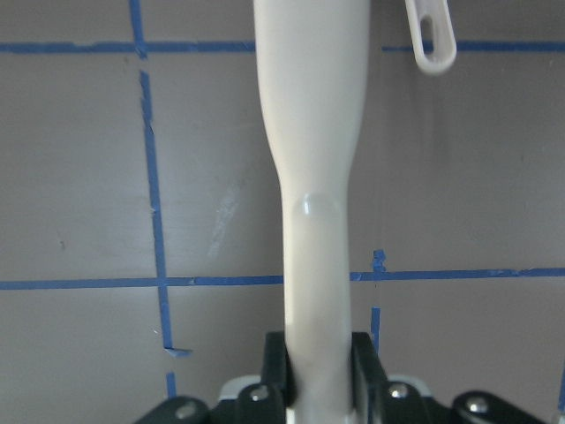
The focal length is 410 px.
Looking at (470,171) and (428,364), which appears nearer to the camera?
(470,171)

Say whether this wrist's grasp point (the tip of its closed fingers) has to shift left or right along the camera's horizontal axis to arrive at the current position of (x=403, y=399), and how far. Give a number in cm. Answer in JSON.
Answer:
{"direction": "right", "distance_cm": 1.9}

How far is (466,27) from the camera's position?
406 millimetres

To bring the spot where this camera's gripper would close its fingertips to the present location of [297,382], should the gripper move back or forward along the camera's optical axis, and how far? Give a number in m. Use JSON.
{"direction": "back", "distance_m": 0.022}

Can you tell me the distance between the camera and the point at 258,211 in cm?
44.0

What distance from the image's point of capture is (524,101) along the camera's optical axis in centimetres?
42.5

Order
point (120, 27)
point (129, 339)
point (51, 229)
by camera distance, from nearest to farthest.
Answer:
1. point (120, 27)
2. point (51, 229)
3. point (129, 339)

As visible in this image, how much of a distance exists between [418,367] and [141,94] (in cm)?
43.7

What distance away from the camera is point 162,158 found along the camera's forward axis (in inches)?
16.67

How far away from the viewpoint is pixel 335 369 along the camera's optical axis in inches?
5.45

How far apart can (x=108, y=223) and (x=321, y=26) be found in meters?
0.37

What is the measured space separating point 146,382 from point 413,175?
0.39 m

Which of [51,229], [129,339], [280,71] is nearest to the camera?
[280,71]

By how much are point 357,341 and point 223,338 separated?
1.156 ft

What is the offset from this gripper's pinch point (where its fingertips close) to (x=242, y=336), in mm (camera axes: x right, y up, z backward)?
(-62, -84, -312)

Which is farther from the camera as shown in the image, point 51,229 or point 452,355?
point 452,355

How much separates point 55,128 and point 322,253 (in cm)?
38.0

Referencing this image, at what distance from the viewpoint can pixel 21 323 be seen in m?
0.46

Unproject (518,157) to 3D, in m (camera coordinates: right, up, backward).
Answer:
(0.251, 0.060, -0.438)

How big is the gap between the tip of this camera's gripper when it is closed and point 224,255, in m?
0.30

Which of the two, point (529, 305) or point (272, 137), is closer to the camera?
point (272, 137)

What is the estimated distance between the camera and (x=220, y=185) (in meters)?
0.43

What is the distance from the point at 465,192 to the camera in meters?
0.44

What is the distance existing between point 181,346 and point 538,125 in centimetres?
46.0

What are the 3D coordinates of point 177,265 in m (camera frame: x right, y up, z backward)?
(-0.118, -0.057, -0.450)

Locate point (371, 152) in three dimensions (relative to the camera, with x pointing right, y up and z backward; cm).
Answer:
(9.1, 6.4, -43.0)

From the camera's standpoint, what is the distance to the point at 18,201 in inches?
16.81
